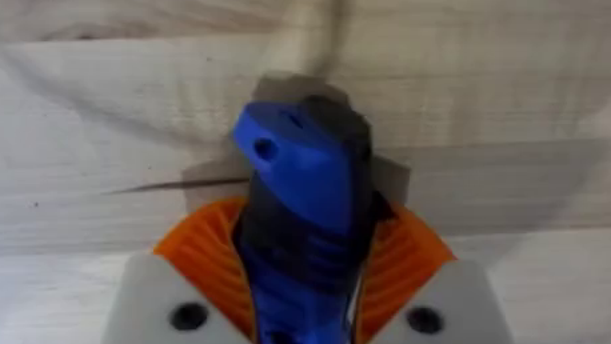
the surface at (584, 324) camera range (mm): 250
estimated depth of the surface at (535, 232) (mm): 212
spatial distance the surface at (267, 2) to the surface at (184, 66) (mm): 35
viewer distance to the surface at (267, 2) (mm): 152
